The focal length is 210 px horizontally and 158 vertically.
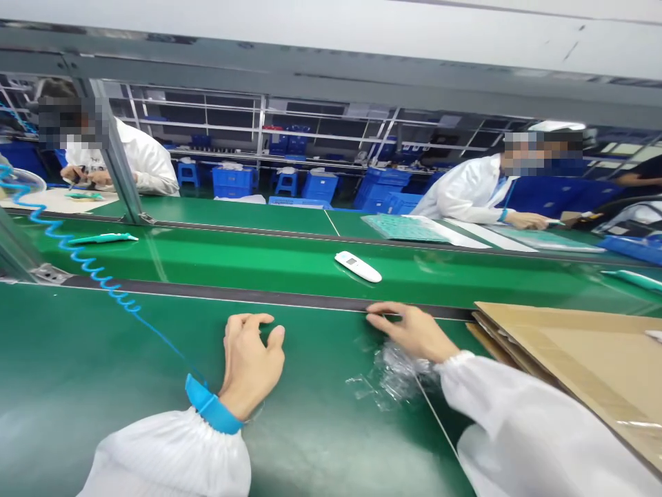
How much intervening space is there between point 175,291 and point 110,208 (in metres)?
0.632

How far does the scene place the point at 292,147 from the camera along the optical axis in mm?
5331

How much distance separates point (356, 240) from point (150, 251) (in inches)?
30.84

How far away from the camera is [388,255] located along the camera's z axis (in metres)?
1.536

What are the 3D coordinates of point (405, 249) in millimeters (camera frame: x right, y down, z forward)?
(450, 12, 1557)

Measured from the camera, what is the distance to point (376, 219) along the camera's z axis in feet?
3.188

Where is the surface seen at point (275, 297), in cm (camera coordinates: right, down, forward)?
(-10.8, 12.8, 41.0)

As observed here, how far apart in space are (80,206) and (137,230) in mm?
271

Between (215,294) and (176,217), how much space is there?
3.136ft

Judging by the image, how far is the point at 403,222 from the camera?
99.9cm

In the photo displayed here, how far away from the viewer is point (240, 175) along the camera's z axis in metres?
2.706

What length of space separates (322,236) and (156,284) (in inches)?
24.20

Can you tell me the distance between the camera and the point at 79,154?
64.7cm

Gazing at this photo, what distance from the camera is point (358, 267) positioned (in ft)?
1.867

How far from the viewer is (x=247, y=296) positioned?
395mm

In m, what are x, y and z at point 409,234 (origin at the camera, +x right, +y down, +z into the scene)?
(0.261, -0.066, 0.864)

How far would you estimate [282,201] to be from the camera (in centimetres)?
210.2
